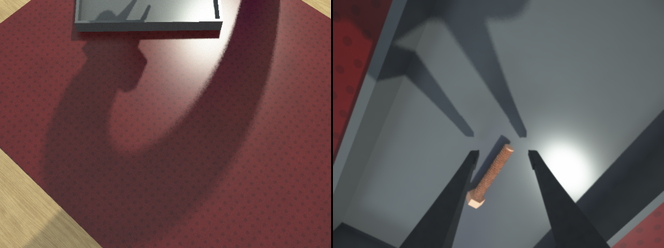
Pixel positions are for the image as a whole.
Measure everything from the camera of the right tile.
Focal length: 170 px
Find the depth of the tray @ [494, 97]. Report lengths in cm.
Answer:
about 12.0 cm
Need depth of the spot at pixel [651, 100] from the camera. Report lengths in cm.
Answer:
about 11.6 cm
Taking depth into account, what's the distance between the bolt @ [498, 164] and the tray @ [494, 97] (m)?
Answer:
about 0.047 m
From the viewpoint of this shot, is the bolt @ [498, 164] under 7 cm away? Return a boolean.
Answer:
false
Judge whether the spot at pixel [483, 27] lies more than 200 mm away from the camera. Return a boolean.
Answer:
false
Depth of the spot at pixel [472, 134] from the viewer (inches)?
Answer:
about 5.1 in
